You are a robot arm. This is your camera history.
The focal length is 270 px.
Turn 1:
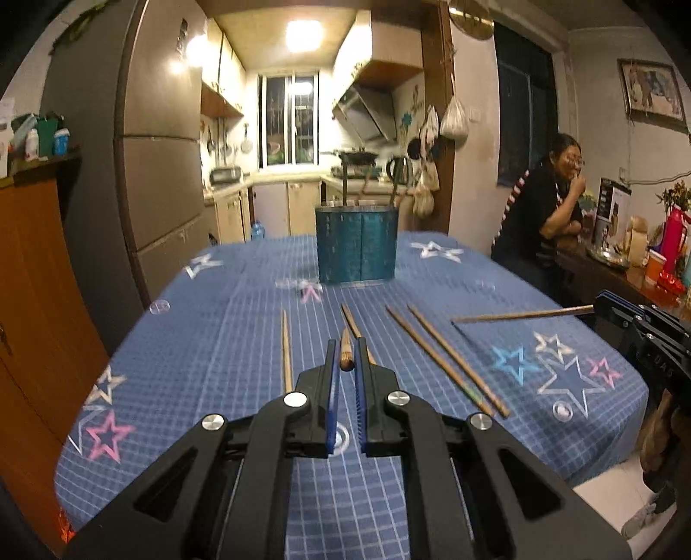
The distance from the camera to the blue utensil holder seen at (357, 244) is 17.9 inches.
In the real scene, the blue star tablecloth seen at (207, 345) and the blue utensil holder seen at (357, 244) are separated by 11.4 inches, point to point.
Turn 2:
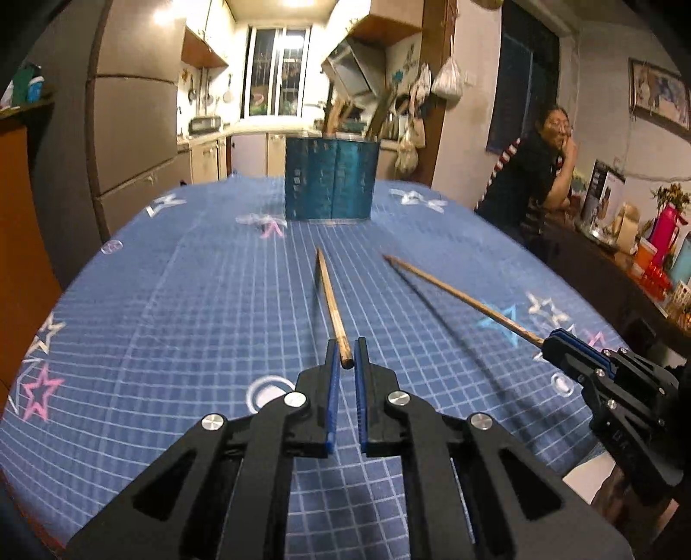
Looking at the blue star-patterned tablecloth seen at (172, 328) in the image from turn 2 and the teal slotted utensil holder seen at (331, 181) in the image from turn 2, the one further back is the teal slotted utensil holder.
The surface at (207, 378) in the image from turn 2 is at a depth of 6.5 inches.
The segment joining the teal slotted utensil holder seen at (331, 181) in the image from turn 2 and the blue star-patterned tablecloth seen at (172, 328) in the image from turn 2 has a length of 11.8 inches.
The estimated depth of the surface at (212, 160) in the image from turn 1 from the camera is 103.5 inches.
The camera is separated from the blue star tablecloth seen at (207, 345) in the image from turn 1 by 12.6 inches.
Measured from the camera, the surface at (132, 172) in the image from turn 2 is 22.5 inches away.
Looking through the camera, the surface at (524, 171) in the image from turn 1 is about 58.8 inches away.
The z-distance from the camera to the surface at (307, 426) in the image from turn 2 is 2.8 inches.
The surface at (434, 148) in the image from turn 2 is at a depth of 50.1 inches.
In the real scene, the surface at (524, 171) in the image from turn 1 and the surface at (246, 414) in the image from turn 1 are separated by 83.1 inches, point to point.
